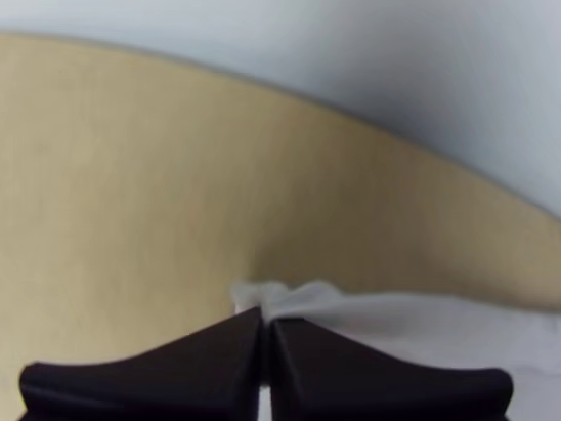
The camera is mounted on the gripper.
I need to know if the cloth seen at (411, 322) is closer than 3 inches to the camera.
A: No B: Yes
Answer: A
How much is the distance from the point at (497, 196) to the cloth seen at (411, 322)?
A: 3 inches B: 4 inches C: 6 inches D: 9 inches
Answer: C
What distance is the point at (54, 243) from the camera at?
A: 5 inches B: 3 inches C: 1 inch D: 2 inches
Answer: A
